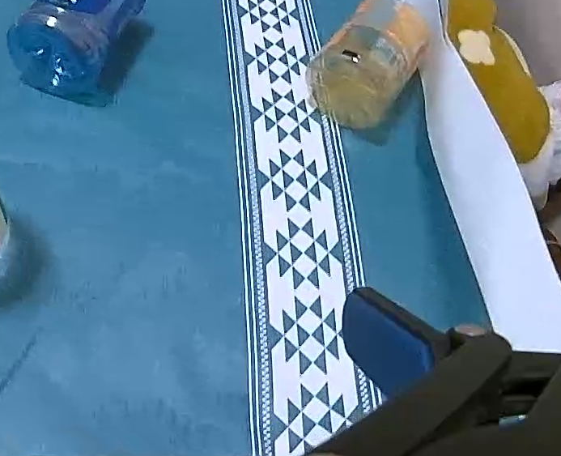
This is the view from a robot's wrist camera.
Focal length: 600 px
Let me check the distance from point <258, 83> to point <179, 336>.
[A] 9.9 cm
[B] 18.3 cm
B

Of point <123, 449> and point <244, 168>, which lies nearer to the camera?
[A] point <244, 168>
[B] point <123, 449>
B

Please determine whether point <179, 336> is closer to the camera than point <329, 95>.
[A] Yes
[B] No
A

